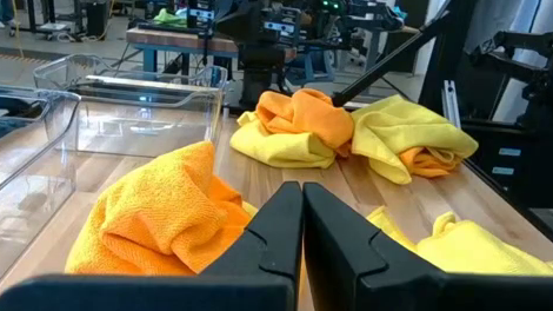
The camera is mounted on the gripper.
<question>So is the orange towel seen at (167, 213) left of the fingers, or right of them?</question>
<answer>left</answer>
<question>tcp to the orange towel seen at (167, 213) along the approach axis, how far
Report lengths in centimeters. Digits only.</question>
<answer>13.7</answer>
